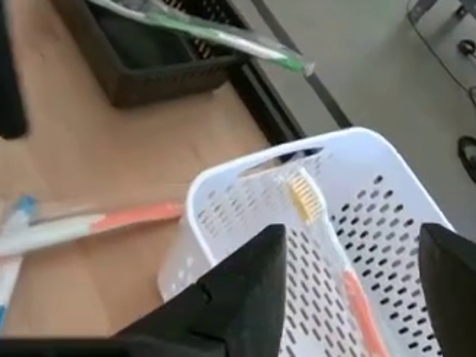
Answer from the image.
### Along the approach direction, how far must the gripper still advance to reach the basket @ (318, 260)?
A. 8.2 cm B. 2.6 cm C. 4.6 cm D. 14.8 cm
D.

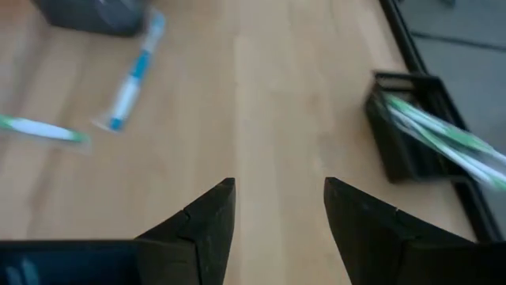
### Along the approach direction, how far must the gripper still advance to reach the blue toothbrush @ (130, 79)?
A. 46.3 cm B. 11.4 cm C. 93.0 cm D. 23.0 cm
D.

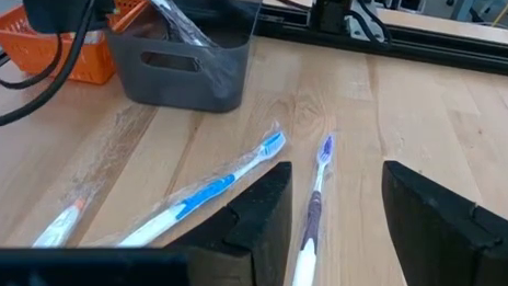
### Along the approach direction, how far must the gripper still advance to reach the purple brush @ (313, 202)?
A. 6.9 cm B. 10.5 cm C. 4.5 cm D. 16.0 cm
D.

